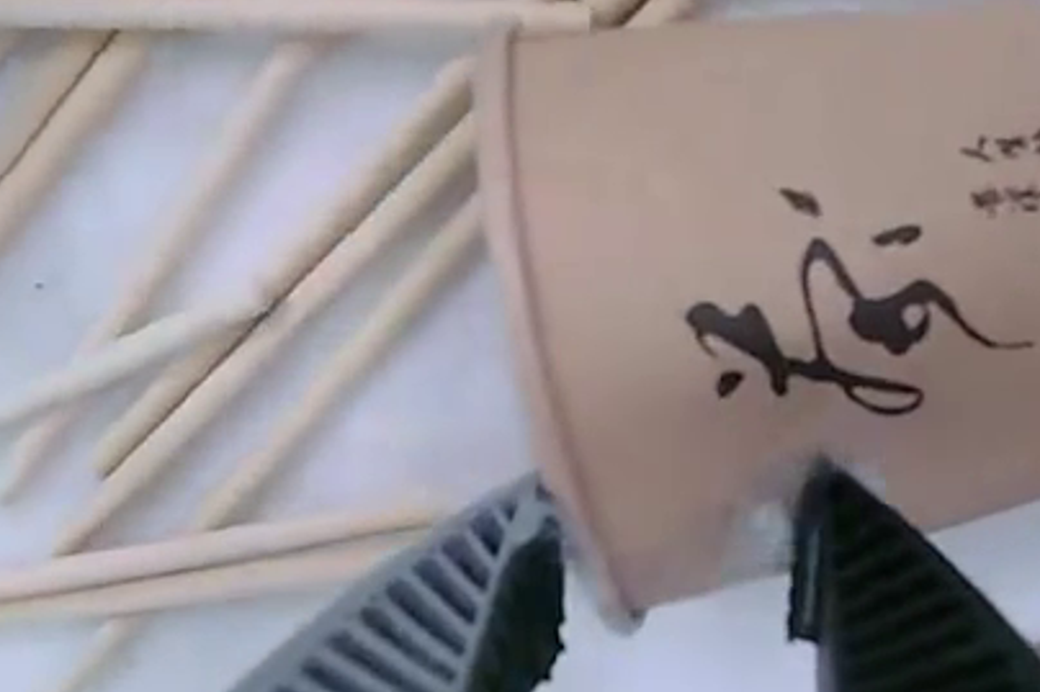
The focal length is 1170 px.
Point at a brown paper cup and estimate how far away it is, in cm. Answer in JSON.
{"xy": [994, 258], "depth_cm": 11.8}
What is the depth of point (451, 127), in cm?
15.2
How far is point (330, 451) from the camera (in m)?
0.171
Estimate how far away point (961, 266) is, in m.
0.118
